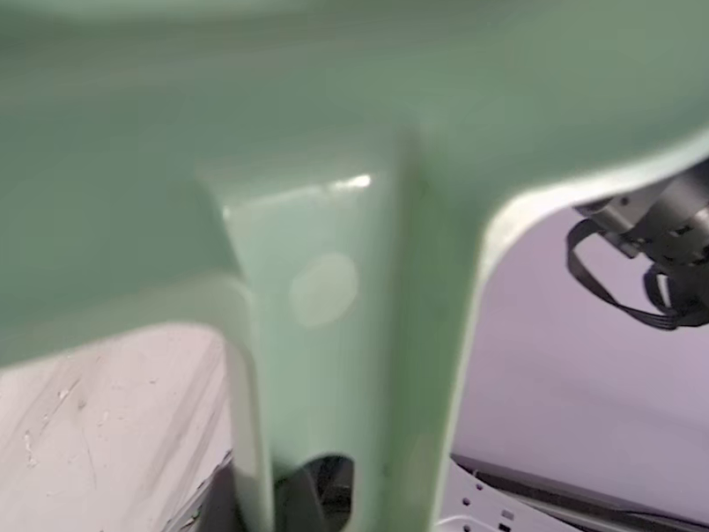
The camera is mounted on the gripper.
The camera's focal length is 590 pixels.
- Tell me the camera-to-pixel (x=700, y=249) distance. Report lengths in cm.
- Its depth is about 26.2 centimetres.
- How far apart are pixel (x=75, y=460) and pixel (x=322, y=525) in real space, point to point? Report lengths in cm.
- approx 37.3 centimetres
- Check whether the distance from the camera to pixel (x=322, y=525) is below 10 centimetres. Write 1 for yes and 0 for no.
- 1
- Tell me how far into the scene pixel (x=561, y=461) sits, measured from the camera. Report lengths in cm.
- Estimated at 88.2 centimetres.
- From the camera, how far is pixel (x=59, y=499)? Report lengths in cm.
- 38.9 centimetres, roughly.
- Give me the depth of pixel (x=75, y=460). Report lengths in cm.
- It's about 39.7 centimetres away.
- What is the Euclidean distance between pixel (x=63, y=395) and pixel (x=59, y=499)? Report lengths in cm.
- Looks like 6.2 centimetres.
